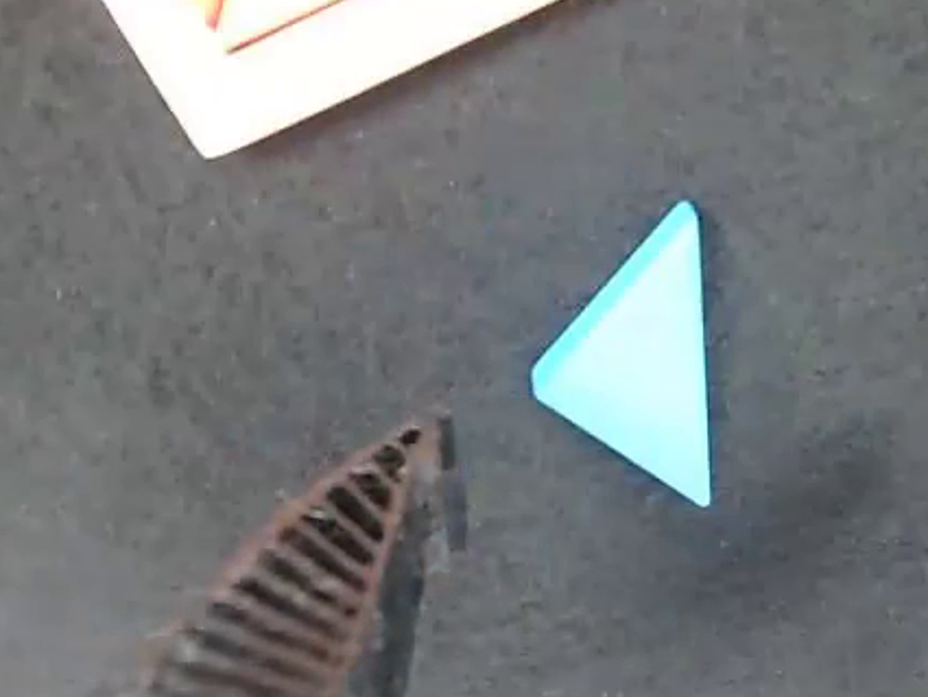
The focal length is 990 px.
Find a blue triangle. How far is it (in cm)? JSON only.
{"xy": [638, 363], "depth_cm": 15.0}
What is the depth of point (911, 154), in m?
0.137
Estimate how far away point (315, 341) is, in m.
0.151
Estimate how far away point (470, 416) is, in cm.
15.7
